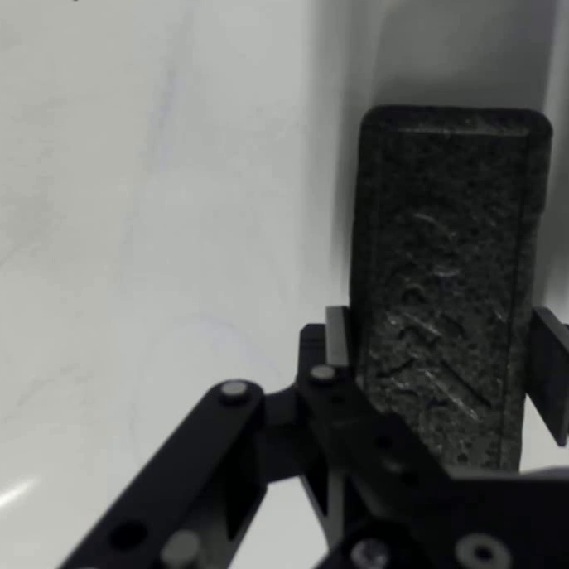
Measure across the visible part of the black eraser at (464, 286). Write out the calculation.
Physical size ≈ 4.9 cm
Edges: (350, 278), (531, 291)
Apparent size = √((531 - 350)² + (291 - 278)²) = 181 px
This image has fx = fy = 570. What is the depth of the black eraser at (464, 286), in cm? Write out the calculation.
Distance = focal length · physical size / apparent size = 570 · 4.9 / 181 = 15.4 cm
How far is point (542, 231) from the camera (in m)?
0.174
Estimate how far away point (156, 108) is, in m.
0.185
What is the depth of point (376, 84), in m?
0.172
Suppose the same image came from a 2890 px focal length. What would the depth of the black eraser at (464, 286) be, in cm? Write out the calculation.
Distance = focal length · physical size / apparent size = 2890 · 4.9 / 181 = 78.2 cm
